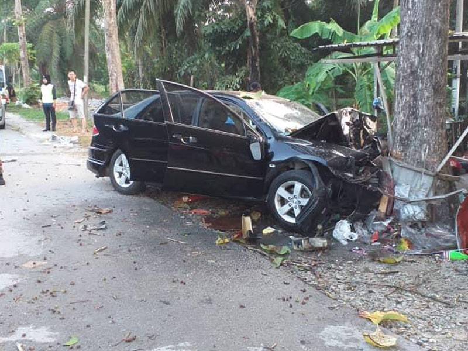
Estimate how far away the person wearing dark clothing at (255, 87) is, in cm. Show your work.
Edge pixels: (249, 88), (262, 88)
Physical size ~ 27.7 cm
Apparent size = 262 - 249 = 13 px
Focal length ~ 500 px
Distance from the camera = focal length * physical size / apparent size = 500 * 27.7 / 13 = 1065.4 cm
